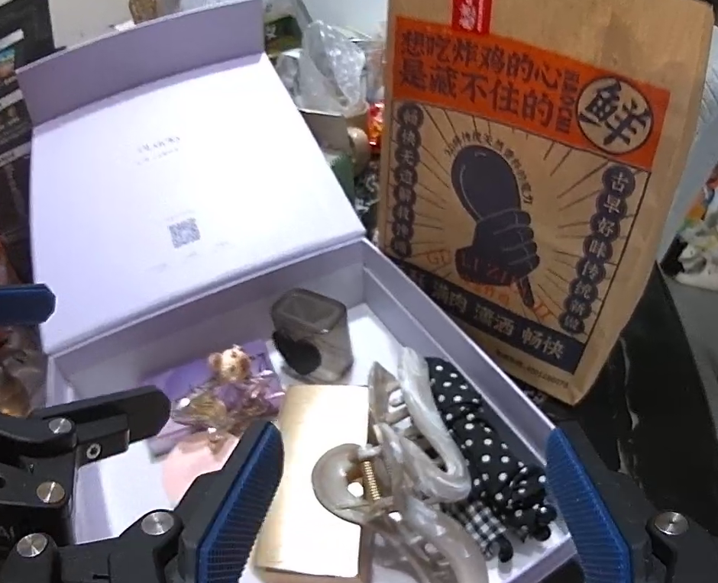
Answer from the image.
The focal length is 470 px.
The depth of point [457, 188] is 0.242 meters.
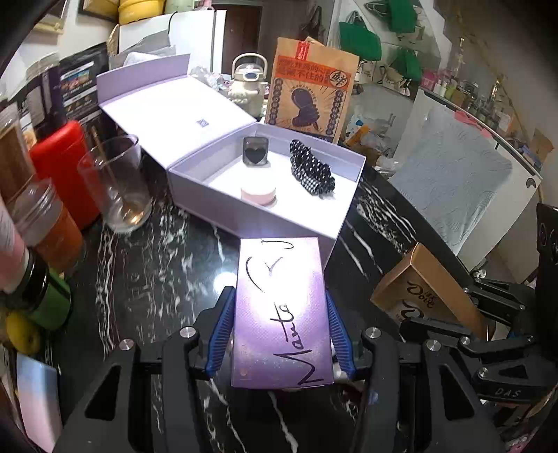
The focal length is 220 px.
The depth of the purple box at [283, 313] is 0.105 meters.
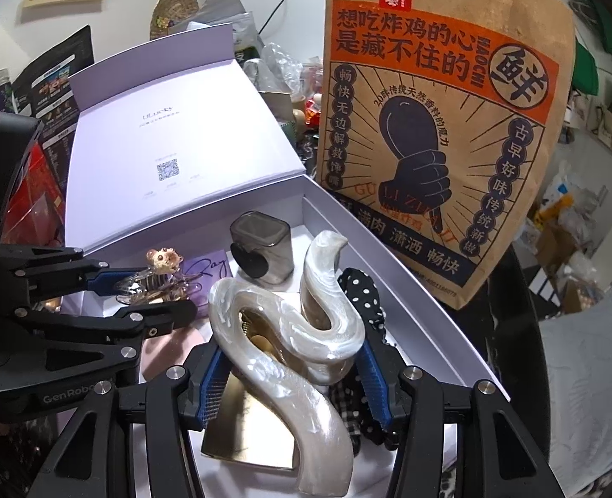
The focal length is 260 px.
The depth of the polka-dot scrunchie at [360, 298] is 0.139 meters.
